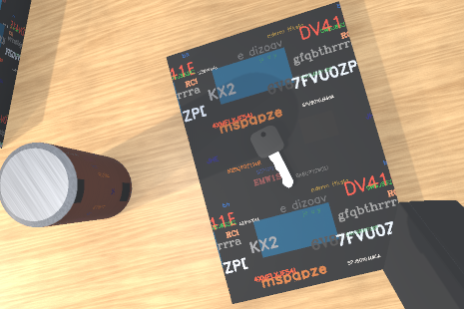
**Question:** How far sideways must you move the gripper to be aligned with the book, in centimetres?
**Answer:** Around 11.8 centimeters right.

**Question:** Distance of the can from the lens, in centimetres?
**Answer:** Estimated at 33.7 centimeters.

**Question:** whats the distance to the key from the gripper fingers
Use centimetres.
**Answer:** 33.8 centimeters from the fingertips.

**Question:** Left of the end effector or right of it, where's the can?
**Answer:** The can? left.

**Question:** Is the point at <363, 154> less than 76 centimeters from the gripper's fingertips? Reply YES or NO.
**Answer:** YES

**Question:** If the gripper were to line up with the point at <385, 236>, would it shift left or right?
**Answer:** It's right for the point at <385, 236>.

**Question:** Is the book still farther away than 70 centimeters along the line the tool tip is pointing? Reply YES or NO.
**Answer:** NO

